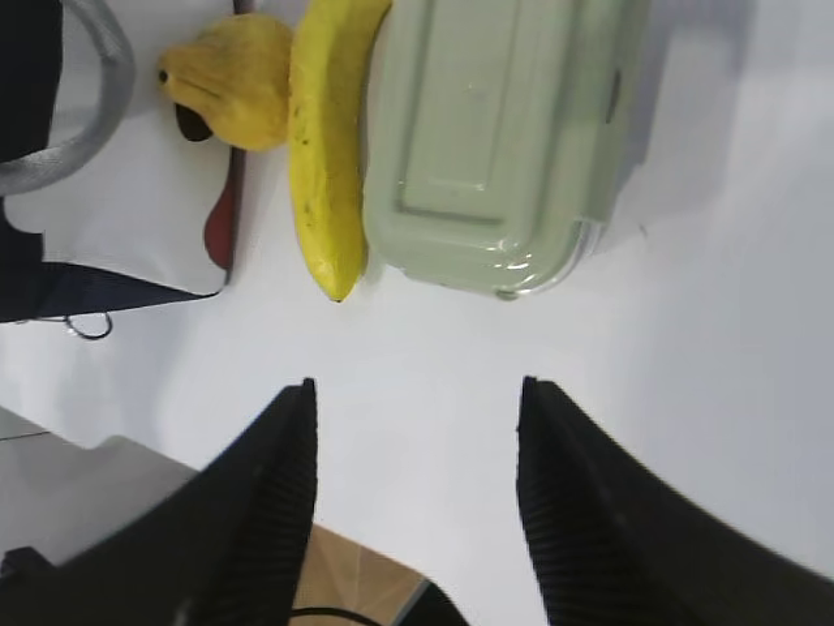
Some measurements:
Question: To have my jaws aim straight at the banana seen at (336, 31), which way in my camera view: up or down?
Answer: Up.

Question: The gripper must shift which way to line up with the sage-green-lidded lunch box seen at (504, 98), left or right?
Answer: Right.

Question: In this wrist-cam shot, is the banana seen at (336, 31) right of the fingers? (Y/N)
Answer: N.

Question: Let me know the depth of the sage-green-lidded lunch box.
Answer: Around 23.1 centimeters.

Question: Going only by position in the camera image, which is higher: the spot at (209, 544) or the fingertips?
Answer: The fingertips.

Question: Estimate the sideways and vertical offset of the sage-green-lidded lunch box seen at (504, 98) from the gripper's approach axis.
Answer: 3.6 centimeters right, then 4.0 centimeters up.

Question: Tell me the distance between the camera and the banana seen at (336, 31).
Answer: Around 32.4 centimeters.

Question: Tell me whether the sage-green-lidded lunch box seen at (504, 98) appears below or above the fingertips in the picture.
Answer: Above.

